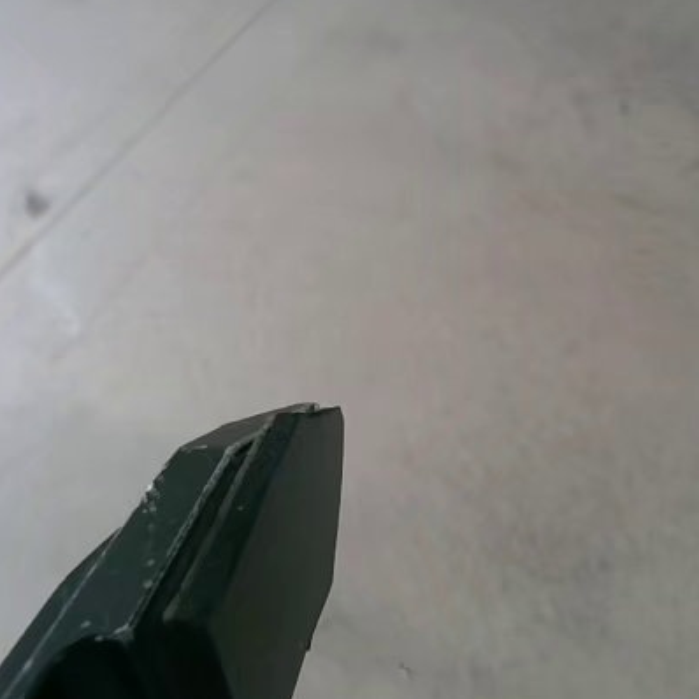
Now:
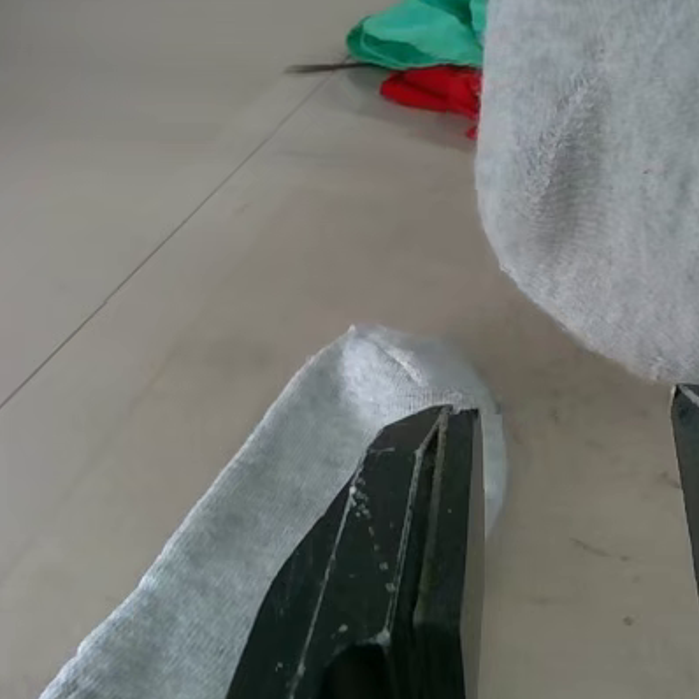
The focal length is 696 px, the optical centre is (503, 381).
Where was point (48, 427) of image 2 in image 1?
[235, 92]
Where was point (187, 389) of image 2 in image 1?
[332, 73]
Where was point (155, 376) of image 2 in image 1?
[309, 62]
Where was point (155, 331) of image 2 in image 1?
[310, 29]
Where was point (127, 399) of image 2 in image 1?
[289, 77]
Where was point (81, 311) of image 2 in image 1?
[256, 12]
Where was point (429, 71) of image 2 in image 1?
out of view
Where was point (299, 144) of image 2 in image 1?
out of view
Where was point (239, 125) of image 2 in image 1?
out of view
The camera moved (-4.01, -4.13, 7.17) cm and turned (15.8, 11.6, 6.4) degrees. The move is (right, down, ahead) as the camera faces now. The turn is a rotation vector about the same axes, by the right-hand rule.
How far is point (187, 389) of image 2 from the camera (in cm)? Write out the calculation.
Same point in image 1: (332, 73)
Lens distortion: small
With the camera's turn undone = (332, 73) rotated by (-15.8, -11.6, -6.4) degrees = (168, 296)
Disparity in y = 296 - 389 = -93 px
Pixels from centre = 296 - 381 = -85 px
Depth = (focal length * move down - pixels from centre * move ahead) / disparity = (696 * (-4.13) - (-85) * 7.17) / (-93) = (-2874.48 - (-609.45)) / (-93) = -2265.03 / (-93) = 24.4 cm
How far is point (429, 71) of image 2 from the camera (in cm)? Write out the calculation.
Same point in image 1: out of view, so can't triangulate
Estimated depth: about 40.3 cm
